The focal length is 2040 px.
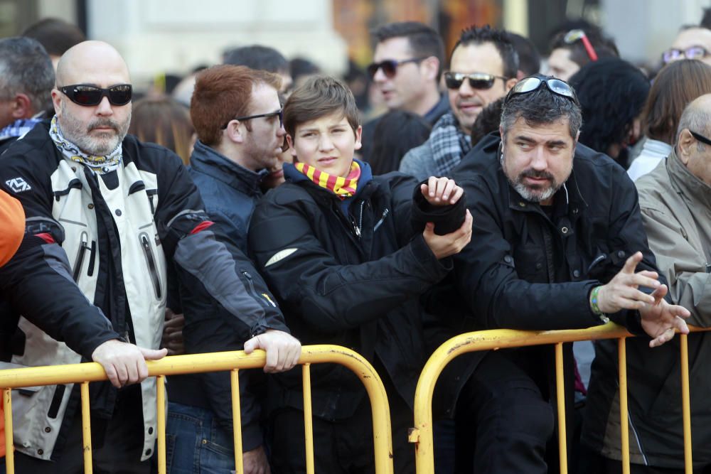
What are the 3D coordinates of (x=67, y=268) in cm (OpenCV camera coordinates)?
(-94, 10, 667)

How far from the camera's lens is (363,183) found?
294 inches

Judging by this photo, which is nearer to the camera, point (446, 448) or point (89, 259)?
point (89, 259)

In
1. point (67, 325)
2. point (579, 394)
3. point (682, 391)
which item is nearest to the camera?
point (67, 325)

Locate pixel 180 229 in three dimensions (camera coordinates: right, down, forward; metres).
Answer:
(-0.62, -0.03, 7.19)

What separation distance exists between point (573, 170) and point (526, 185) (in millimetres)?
320

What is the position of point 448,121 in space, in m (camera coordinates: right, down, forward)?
(0.50, -0.62, 10.91)

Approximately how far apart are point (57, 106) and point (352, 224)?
3.75 feet

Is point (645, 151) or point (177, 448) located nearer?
point (177, 448)

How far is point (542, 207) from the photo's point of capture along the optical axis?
7.71 metres

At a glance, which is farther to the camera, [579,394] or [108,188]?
[579,394]

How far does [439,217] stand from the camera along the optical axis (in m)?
6.83

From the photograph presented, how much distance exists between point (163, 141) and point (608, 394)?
360cm

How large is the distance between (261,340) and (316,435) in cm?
71

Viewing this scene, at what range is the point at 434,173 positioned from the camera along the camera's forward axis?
34.0 ft

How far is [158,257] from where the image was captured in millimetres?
7199

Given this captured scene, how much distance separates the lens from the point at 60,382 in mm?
6242

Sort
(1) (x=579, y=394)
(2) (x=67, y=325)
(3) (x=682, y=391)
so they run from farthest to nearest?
(1) (x=579, y=394)
(3) (x=682, y=391)
(2) (x=67, y=325)

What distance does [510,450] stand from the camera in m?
7.21

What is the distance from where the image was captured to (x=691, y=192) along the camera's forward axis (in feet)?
26.9

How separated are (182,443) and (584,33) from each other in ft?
24.6

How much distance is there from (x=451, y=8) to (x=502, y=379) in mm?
33092

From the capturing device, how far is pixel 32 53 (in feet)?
30.7
